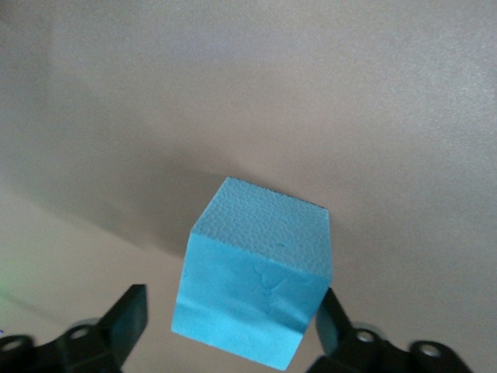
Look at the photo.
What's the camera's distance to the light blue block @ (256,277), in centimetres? 12.1 centimetres
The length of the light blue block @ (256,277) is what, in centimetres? 8.0 centimetres
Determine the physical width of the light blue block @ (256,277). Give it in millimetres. 57 millimetres
